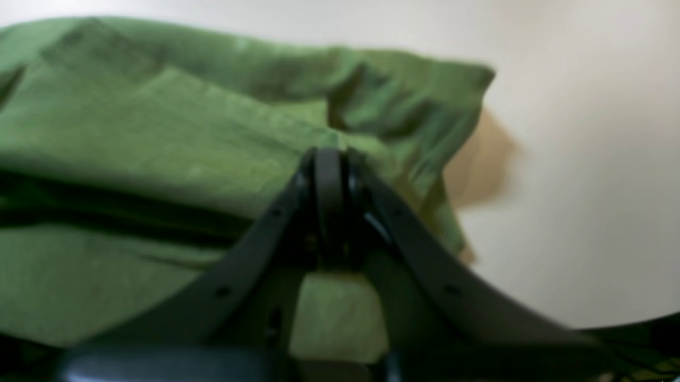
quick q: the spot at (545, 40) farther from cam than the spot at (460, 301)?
yes
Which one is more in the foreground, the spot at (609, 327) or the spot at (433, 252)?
the spot at (433, 252)
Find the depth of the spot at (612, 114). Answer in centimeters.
20.0 centimeters
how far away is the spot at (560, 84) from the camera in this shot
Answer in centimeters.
19.6 centimeters
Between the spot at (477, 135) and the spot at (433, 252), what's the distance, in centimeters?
14.3 centimeters
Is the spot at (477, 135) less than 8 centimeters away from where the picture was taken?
no
